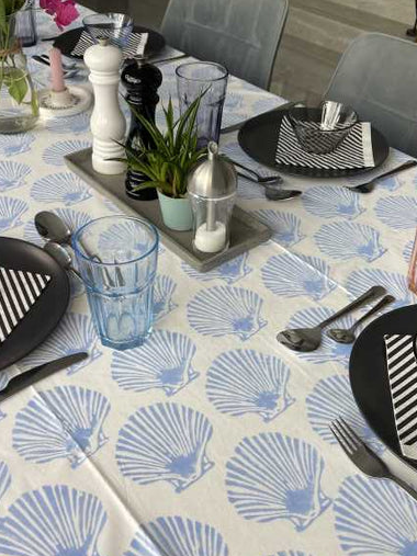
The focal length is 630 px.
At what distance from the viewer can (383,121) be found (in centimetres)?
135

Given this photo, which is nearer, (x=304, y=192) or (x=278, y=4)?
(x=304, y=192)

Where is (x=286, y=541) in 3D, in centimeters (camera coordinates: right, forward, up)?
(7, 57, -23)

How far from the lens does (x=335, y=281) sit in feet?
2.81

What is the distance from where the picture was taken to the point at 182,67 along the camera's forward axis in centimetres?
116

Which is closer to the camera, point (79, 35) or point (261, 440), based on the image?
point (261, 440)

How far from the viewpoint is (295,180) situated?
1.06m

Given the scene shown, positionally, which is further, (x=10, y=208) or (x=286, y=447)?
(x=10, y=208)

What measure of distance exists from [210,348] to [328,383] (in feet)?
0.47

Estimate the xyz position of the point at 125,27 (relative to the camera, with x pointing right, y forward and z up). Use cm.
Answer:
(-19, 142, 57)

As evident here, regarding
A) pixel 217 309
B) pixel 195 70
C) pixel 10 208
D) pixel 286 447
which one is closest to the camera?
pixel 286 447

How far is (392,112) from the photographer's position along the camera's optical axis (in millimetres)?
1337

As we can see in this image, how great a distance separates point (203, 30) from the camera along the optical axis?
1.71 m

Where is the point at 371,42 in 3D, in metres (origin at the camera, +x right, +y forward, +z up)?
(0.36, 1.37, 0.51)

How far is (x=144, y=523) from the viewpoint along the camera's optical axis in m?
0.58

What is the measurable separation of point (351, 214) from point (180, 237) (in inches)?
11.0

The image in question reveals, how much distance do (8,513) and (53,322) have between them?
0.78 feet

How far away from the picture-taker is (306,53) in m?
3.48

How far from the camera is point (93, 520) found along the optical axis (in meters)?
0.58

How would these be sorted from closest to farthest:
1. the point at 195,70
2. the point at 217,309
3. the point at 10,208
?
the point at 217,309 < the point at 10,208 < the point at 195,70

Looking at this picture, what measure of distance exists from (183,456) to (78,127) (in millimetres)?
764

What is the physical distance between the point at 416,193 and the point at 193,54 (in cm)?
95

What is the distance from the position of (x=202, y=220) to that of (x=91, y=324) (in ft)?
0.69
